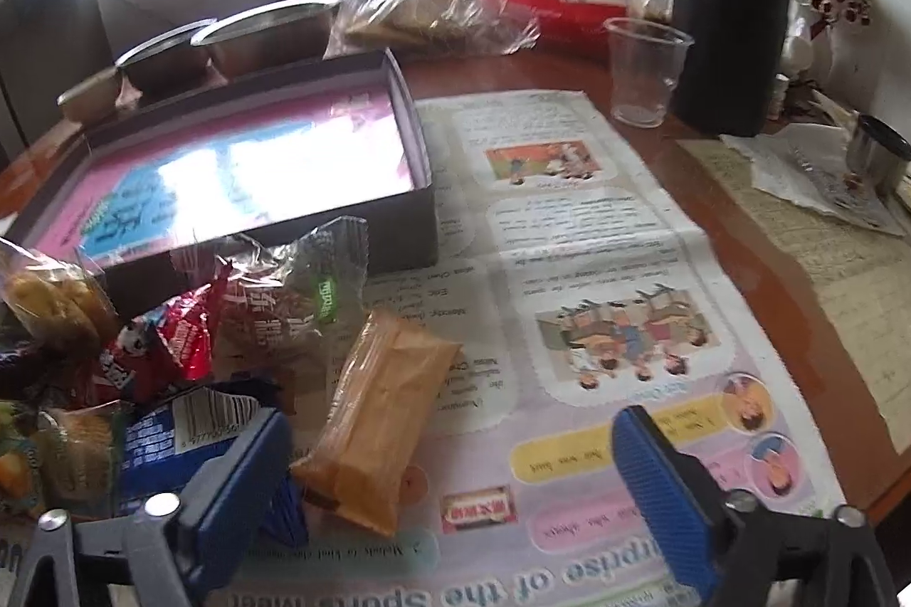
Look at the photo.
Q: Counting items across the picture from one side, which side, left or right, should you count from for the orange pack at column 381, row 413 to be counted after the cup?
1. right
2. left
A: 1
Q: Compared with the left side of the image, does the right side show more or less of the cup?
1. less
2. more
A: 2
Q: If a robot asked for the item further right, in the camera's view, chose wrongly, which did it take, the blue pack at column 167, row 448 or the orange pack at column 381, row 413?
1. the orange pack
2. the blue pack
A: 2
